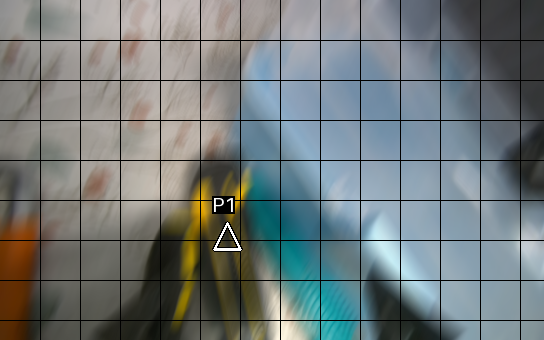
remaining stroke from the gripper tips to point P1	3.4 cm.
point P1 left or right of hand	Left.
